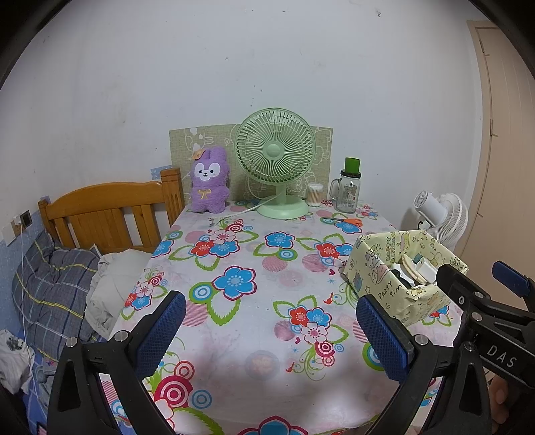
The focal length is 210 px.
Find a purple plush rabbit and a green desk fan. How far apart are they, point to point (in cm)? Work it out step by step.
Purple plush rabbit: at (209, 174), depth ≈ 62.4 cm
Green desk fan: at (276, 142), depth ≈ 47.8 cm
Offset in the image plane ≈ 21.4 cm
Depth offset = 62.4 - 47.8 = 14.6 cm
Distance = √(offset in the image plane² + depth offset²) = √(21.4² + 14.6²) = 25.9 cm
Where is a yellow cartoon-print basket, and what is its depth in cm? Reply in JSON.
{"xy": [363, 274], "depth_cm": 31.8}
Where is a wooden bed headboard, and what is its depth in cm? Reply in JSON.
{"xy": [93, 209], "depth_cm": 66.0}
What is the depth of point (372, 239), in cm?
34.3
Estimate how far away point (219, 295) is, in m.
0.35
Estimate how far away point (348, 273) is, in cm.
37.0
